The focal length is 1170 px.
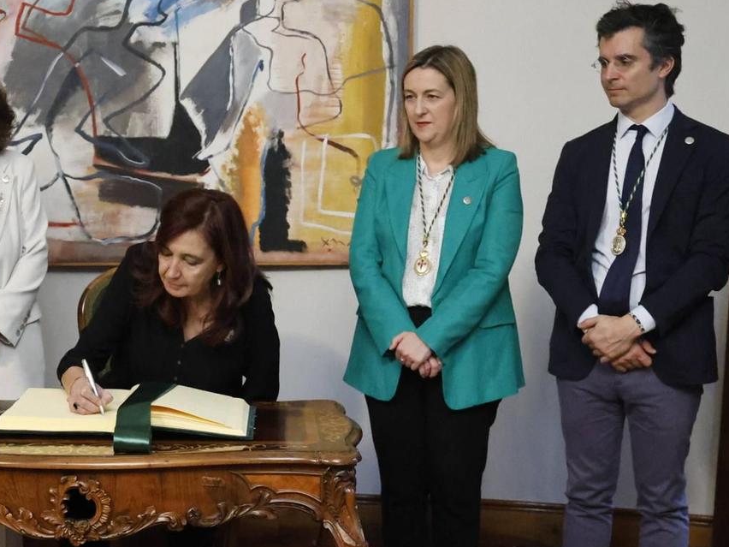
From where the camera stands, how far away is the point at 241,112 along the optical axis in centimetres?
392

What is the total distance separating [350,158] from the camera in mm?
3966

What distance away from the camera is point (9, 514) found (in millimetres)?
2204

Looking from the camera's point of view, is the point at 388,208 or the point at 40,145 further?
the point at 40,145

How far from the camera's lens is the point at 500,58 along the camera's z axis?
399 centimetres

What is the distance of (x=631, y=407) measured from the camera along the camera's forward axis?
303 cm

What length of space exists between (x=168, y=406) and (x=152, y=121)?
1.77 meters

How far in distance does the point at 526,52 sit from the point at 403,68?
39 centimetres

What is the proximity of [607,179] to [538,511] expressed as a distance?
153 centimetres

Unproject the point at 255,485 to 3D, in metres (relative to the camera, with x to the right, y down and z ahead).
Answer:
(-0.21, 0.41, 2.27)

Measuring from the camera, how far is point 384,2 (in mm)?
3919

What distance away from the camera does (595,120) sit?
4.02m

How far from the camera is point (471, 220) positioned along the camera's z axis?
2.94 m

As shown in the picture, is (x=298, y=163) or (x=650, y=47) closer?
(x=650, y=47)

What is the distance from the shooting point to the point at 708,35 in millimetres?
3989

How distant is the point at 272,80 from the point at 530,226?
3.21 feet

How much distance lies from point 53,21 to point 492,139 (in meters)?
1.49

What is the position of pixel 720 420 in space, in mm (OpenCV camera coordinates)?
(1168, 499, 4124)

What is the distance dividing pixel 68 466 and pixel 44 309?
185cm

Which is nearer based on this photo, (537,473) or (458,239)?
(458,239)

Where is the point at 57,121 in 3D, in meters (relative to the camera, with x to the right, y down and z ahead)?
(-1.01, -0.51, 3.84)
